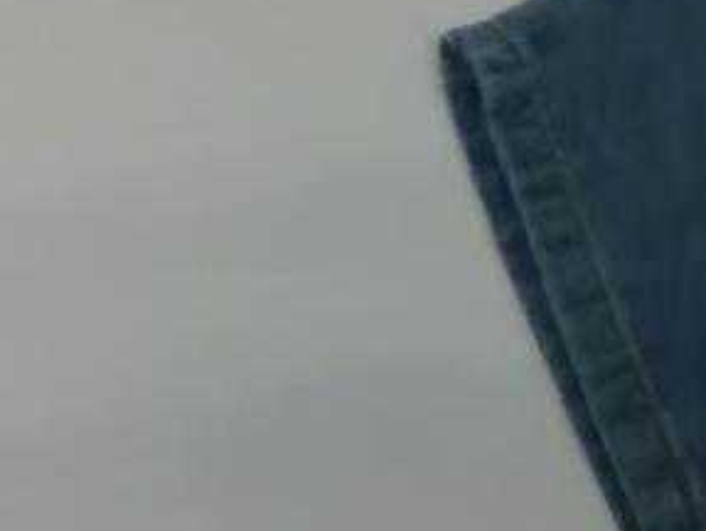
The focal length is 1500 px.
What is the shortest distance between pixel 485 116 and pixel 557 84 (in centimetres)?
2.4

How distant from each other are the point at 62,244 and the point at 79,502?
8.4cm

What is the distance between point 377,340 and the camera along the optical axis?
0.437 metres

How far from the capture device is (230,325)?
17.51 inches

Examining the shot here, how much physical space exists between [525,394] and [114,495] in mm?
118

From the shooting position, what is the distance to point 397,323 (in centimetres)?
43.8

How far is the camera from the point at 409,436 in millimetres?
420

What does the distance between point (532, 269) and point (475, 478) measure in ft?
0.221

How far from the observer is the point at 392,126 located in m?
0.469

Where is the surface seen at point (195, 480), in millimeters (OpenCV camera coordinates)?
(-44, 60, 422)

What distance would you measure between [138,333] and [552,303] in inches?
4.76

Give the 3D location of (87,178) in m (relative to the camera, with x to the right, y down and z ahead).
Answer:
(-0.081, -0.026, 0.475)

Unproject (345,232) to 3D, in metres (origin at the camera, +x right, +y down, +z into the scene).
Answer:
(-0.002, -0.010, 0.454)

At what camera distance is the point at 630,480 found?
402mm

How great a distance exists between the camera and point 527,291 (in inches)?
17.19

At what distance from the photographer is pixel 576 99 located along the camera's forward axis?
0.460 metres

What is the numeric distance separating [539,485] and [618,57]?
0.460 feet

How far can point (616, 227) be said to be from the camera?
0.440 meters
